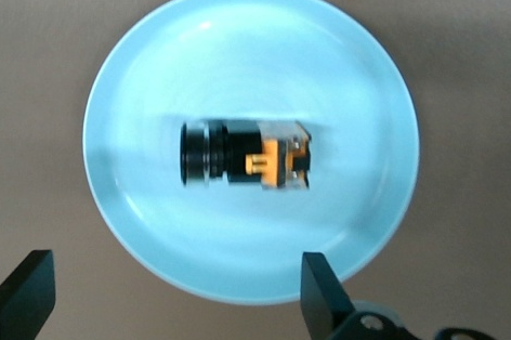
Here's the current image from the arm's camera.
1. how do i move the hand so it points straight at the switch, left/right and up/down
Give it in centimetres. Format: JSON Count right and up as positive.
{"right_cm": 3.2, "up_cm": 3.8}
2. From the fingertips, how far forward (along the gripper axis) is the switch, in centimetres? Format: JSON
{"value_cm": 5.0}
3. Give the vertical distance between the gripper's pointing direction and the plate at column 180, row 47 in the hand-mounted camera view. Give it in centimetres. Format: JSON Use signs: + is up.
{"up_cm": 9.4}
